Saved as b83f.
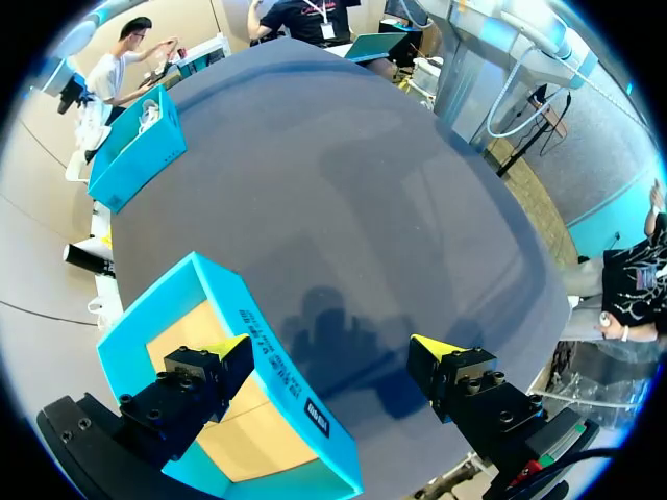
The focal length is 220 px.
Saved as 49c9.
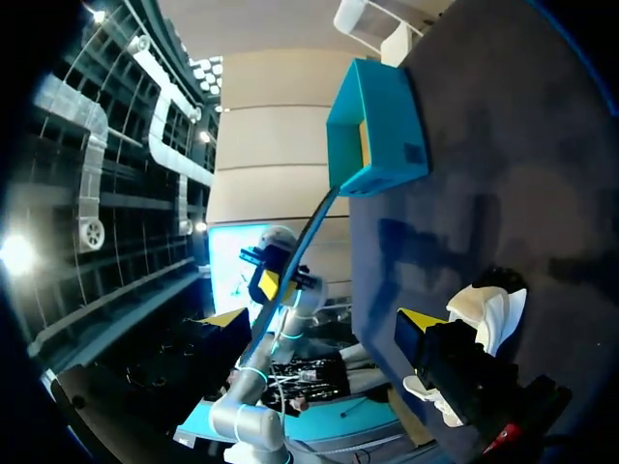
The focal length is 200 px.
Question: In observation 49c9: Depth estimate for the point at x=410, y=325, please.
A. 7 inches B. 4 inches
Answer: B

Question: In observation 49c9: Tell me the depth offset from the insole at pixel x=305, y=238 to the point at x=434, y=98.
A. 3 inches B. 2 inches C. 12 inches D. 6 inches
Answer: A

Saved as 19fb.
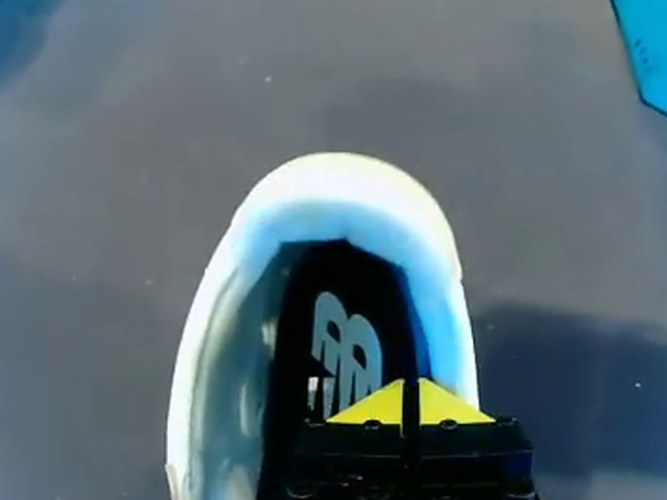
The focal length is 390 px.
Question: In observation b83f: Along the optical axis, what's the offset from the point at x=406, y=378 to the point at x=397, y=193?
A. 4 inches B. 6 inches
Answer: A

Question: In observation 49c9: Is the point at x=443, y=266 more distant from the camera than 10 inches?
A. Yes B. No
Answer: A

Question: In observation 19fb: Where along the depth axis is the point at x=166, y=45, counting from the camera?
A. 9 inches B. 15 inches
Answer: A

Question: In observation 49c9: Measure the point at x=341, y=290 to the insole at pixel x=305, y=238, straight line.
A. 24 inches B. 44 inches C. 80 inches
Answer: C

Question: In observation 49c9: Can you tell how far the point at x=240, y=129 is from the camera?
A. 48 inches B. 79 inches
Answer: B

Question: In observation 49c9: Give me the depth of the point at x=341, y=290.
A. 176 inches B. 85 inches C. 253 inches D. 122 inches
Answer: B

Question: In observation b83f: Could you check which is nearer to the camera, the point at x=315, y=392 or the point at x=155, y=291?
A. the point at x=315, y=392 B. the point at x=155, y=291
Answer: B

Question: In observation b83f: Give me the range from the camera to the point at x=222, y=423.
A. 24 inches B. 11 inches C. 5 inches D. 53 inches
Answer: B

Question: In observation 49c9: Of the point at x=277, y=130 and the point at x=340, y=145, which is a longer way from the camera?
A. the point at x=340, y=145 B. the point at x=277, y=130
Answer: B

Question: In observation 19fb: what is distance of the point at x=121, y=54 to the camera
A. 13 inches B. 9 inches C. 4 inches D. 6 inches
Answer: B

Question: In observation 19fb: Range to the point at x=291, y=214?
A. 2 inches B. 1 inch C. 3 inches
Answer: C

